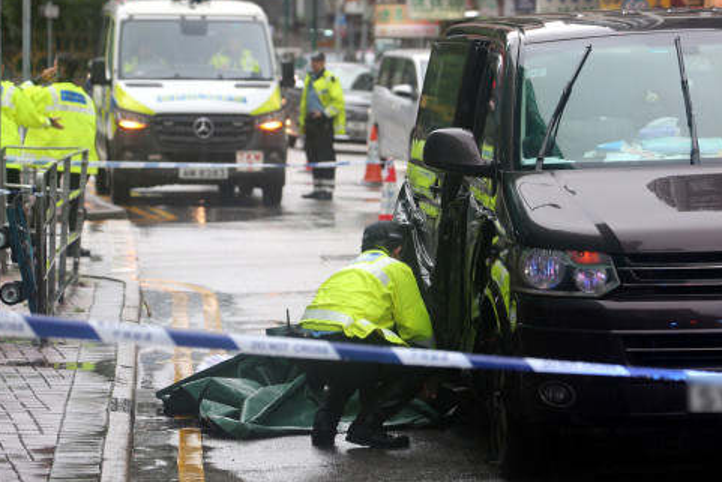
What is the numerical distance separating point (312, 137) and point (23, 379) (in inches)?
516

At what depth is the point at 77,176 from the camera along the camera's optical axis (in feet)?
42.9

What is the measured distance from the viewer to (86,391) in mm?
8151

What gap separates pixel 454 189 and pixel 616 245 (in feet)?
6.24

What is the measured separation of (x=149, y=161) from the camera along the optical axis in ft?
64.6

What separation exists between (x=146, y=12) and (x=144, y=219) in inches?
137

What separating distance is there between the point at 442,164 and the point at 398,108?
17154 mm

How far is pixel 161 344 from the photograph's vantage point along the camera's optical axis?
5.51 metres

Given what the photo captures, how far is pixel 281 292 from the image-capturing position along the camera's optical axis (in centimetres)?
1262

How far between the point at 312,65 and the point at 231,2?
1299 millimetres

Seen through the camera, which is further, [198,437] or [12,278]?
[12,278]

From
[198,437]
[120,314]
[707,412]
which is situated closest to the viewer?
[707,412]

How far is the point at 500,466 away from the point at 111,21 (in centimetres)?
1538

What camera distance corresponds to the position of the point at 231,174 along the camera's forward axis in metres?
19.8

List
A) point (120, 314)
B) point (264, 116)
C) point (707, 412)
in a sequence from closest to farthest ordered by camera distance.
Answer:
point (707, 412)
point (120, 314)
point (264, 116)

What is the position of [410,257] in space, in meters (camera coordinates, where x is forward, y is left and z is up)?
(9.22, -0.27, -0.09)

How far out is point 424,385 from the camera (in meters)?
7.76

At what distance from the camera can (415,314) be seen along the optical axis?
768 cm

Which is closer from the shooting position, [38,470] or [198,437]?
[38,470]

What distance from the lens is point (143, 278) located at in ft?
44.2

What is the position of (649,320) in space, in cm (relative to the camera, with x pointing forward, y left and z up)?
(626, -107, -30)

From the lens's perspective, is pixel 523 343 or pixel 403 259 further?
pixel 403 259

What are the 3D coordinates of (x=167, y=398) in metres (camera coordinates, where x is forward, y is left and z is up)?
(8.27, 0.95, -0.77)
